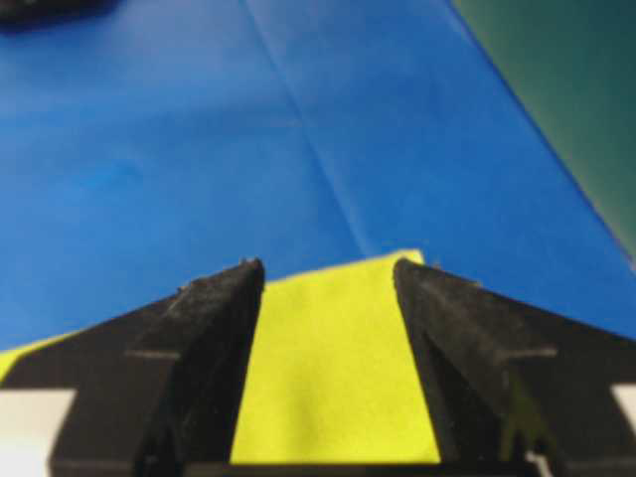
**Which lies at the greater depth: pixel (465, 180) or pixel (393, 413)?**
As for pixel (465, 180) and pixel (393, 413), the farther away is pixel (465, 180).

**Which lies at the greater depth: pixel (394, 142) or pixel (342, 349)?**
As for pixel (394, 142) and pixel (342, 349), the farther away is pixel (394, 142).

**Is pixel (475, 62) more distant from the camera than 0.43 metres? True or false?**
True

